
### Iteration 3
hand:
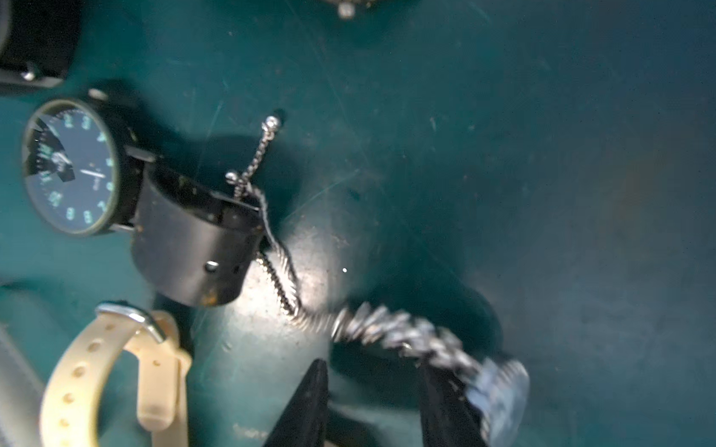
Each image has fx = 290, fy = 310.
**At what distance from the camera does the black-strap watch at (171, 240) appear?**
7.3 cm

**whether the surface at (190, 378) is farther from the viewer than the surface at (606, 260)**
yes

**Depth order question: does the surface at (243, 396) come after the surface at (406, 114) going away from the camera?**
yes


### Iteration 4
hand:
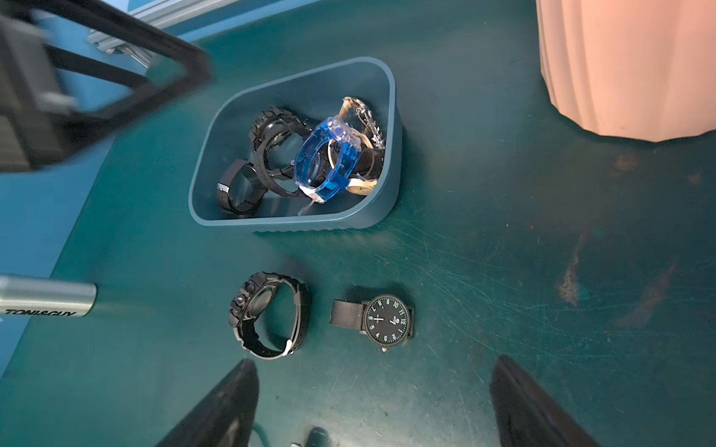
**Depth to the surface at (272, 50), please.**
48.2 cm

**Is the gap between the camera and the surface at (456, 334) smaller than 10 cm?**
no

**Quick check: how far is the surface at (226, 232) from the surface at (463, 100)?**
32.8 cm

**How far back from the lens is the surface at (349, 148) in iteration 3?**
9.3 cm

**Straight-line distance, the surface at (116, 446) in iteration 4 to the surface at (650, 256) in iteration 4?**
55.8 cm


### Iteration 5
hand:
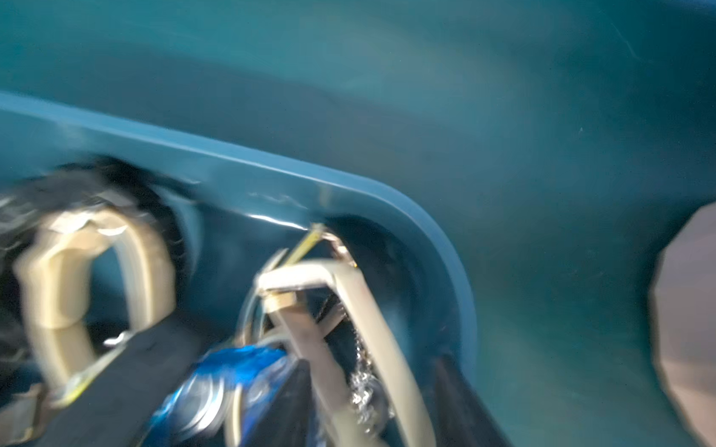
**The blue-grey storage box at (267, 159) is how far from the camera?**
10.2 cm

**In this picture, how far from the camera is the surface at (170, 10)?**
18.1 cm

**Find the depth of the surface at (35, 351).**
11.3 cm


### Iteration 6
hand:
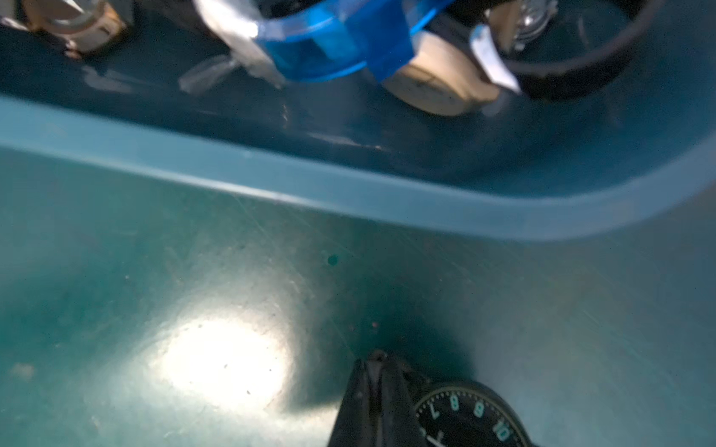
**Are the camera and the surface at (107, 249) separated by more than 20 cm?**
no

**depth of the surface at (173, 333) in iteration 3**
10.2 cm

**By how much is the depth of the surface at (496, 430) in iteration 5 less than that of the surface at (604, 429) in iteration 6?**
4.3 cm

